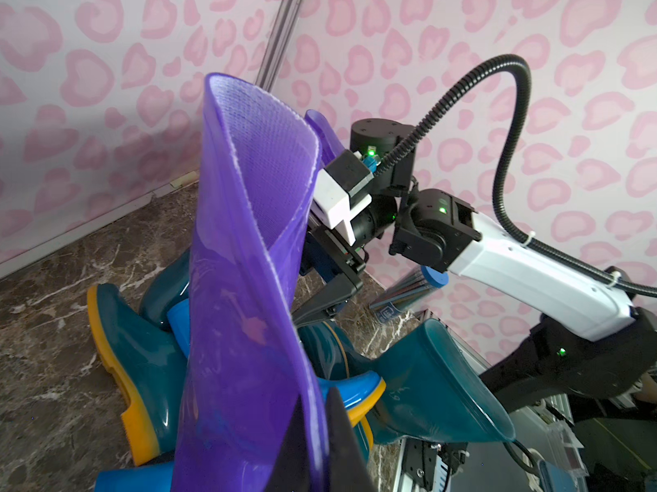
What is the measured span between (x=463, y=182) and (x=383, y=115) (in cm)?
23.8

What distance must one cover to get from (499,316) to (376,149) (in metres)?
0.738

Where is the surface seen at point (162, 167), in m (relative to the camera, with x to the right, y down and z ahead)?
(-0.365, -0.163, 0.591)

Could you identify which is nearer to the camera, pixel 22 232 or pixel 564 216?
pixel 22 232

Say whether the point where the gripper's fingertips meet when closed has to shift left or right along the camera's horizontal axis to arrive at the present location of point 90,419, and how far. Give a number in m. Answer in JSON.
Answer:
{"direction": "left", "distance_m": 0.319}

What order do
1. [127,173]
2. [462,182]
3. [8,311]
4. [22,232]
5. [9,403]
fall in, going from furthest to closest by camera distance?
[462,182] → [127,173] → [22,232] → [8,311] → [9,403]

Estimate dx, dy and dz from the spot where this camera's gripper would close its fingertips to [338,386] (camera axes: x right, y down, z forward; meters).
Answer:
(0.016, 0.139, 0.302)

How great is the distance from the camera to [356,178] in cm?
20.8

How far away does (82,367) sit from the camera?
1.251 ft

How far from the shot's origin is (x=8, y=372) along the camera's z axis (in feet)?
1.118

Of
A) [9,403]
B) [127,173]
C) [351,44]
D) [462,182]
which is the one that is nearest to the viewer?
[9,403]

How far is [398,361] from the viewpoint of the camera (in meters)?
0.436

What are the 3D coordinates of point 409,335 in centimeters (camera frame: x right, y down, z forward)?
(12.1, 12.7, 42.0)

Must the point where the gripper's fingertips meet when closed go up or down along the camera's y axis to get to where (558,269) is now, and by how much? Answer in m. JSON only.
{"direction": "up", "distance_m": 0.027}

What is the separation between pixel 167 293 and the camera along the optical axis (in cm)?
44.1

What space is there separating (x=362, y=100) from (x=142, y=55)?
43.8cm

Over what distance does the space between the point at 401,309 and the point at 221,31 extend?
663 millimetres

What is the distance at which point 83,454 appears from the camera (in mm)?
339

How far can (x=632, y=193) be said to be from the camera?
55.2cm

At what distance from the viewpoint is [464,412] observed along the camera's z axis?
371 mm

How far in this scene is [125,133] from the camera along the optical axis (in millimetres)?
455

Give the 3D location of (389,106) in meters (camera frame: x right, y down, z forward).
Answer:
(0.138, -0.297, 0.632)

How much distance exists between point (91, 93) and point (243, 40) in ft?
1.014

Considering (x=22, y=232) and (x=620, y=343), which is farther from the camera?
(x=22, y=232)

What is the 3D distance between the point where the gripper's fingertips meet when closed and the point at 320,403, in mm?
25

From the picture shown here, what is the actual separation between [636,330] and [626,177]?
1.370 feet

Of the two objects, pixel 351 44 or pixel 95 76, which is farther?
pixel 351 44
